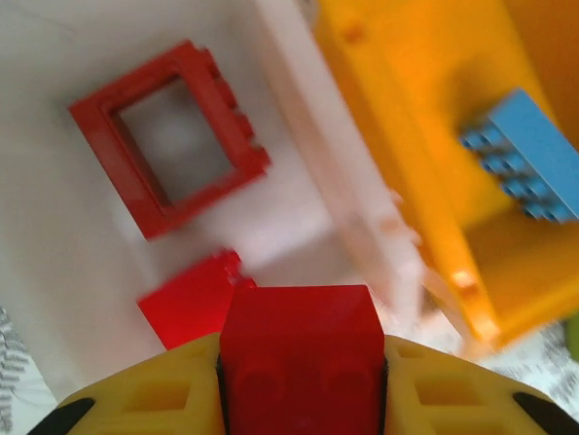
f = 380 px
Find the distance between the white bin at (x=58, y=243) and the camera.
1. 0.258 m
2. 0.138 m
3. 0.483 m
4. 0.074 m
2.
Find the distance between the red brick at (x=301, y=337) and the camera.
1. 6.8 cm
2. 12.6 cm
1.
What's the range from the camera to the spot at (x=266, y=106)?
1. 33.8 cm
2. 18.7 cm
2.
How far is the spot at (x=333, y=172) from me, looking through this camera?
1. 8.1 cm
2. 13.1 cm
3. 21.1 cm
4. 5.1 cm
2.
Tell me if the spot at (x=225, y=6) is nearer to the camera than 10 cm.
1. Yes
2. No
2.
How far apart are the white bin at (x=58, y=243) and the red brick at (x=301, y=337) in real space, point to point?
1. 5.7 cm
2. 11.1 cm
2.
